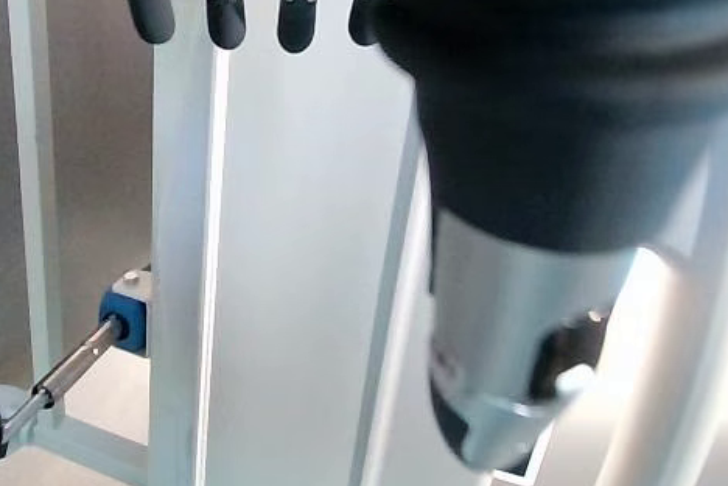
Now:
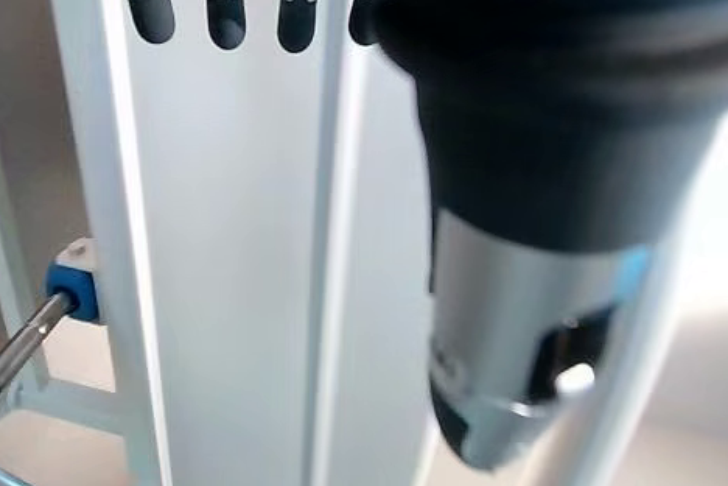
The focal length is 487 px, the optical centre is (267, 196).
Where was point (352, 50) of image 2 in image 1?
hidden
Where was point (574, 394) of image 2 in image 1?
on the gripper
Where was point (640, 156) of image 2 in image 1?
on the gripper
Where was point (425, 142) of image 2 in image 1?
on the gripper
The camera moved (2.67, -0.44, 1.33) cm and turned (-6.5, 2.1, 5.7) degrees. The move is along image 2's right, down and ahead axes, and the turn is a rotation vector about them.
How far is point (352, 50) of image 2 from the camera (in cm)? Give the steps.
Same point in image 1: hidden, so can't triangulate
Estimated depth: about 22.1 cm
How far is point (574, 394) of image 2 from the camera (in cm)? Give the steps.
Same point in image 1: it moves with the camera, so can't triangulate
Estimated depth: about 6.7 cm
